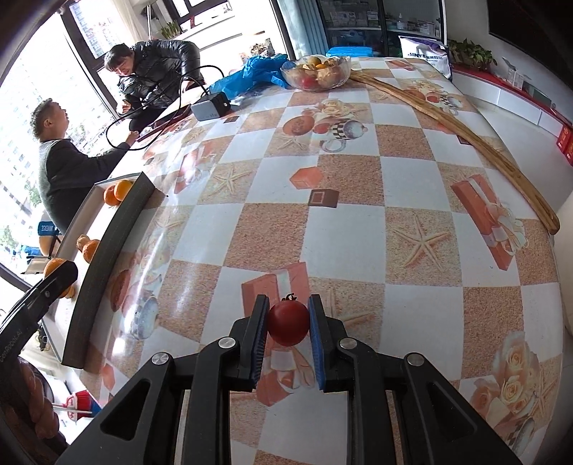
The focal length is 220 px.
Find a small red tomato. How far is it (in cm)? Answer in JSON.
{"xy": [288, 324], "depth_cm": 10.1}
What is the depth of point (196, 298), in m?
0.166
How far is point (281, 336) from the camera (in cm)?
10.3
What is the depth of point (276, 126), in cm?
26.4
